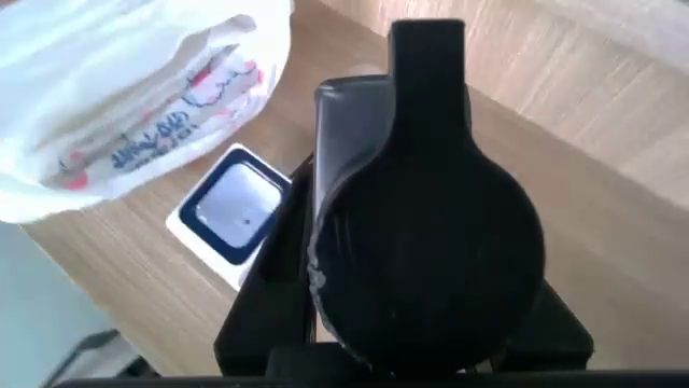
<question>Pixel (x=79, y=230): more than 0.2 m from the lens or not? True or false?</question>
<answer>true</answer>
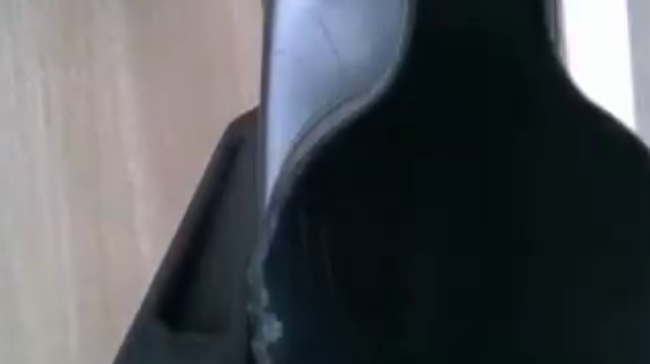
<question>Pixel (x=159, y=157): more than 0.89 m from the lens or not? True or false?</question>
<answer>false</answer>
